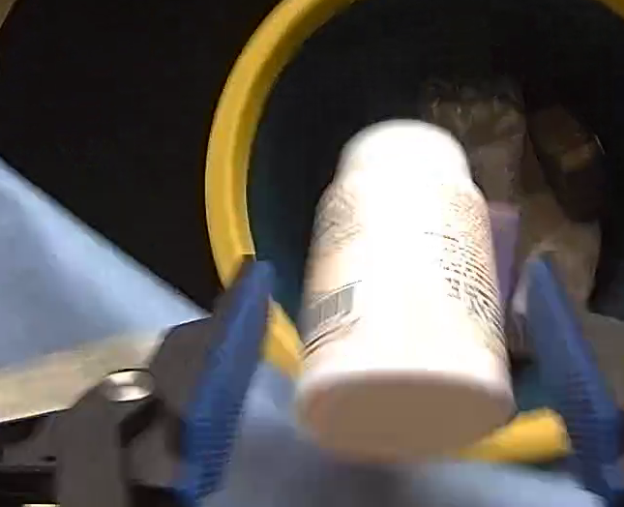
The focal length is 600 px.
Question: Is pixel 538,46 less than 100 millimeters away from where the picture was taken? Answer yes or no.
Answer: no

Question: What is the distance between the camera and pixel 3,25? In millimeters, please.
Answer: 1063 millimeters

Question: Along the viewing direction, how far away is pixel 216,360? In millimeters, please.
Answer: 89 millimeters

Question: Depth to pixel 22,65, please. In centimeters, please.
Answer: 103.5 centimeters

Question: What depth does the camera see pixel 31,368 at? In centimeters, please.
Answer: 19.2 centimeters

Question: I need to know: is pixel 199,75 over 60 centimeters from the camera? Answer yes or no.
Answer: yes

